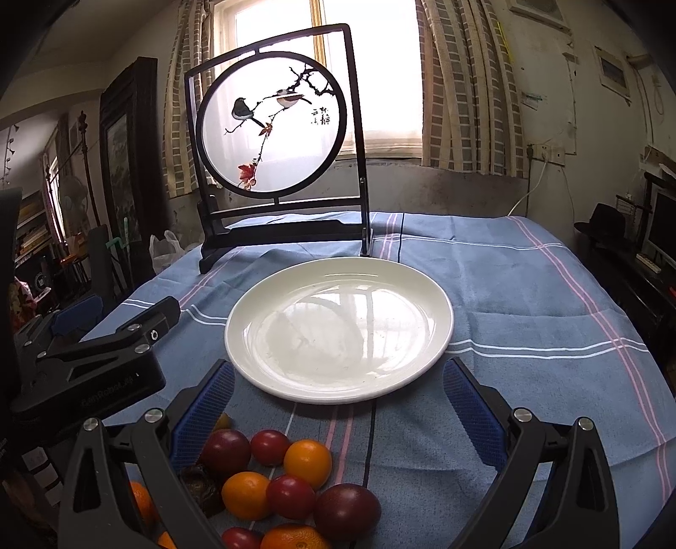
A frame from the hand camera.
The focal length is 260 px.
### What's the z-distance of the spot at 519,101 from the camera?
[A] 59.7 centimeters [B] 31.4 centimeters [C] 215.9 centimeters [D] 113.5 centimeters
[A] 59.7 centimeters

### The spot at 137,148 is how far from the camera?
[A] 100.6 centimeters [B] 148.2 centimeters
[A] 100.6 centimeters

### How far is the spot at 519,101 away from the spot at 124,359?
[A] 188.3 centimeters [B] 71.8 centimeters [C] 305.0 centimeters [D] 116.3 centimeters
[D] 116.3 centimeters

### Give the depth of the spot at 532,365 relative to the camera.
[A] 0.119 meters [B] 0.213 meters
[B] 0.213 meters

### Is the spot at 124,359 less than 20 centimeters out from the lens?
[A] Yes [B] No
[A] Yes

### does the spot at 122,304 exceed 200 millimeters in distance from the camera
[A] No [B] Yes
[B] Yes

